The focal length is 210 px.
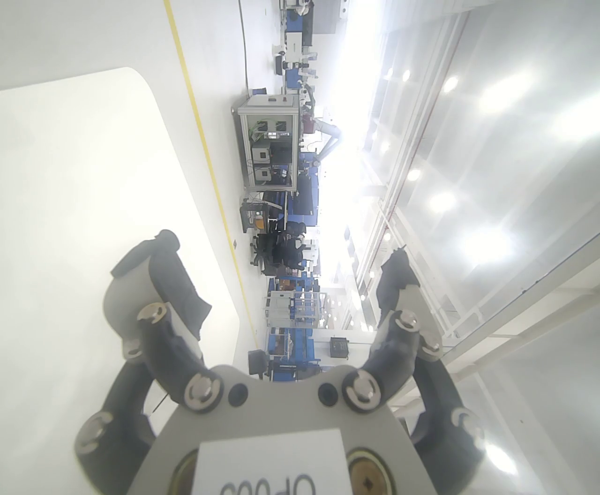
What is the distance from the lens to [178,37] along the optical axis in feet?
4.844

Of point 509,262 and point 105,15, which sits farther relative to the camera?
point 509,262

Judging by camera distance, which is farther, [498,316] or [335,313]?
[335,313]

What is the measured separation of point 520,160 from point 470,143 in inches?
46.15

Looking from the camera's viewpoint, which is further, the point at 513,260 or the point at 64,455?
the point at 513,260

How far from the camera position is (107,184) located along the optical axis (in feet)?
0.964

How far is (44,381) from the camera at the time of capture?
223 millimetres

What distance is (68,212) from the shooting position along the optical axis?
246 mm

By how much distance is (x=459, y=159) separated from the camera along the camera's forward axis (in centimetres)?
392.5

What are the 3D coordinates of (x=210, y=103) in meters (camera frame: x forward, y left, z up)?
(2.033, 0.761, 1.381)

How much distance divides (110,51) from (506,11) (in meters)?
5.041

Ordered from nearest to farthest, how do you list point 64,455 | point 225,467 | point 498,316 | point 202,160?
point 225,467 → point 64,455 → point 202,160 → point 498,316

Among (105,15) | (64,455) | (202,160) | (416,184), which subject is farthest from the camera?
(416,184)

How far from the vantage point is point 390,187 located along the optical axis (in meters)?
5.945

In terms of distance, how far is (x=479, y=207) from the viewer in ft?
11.359

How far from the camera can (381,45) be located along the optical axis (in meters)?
5.709

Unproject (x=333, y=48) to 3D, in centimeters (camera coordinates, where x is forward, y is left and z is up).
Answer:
(583.3, -123.9, 551.6)

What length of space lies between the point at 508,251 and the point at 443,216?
6.197ft

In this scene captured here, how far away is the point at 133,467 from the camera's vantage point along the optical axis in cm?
6.2

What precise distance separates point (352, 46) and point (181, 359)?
812.0cm

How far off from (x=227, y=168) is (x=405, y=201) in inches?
195.83

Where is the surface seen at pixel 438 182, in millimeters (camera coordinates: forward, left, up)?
(4475, -3197, 1357)

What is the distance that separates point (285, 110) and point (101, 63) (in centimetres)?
211.1
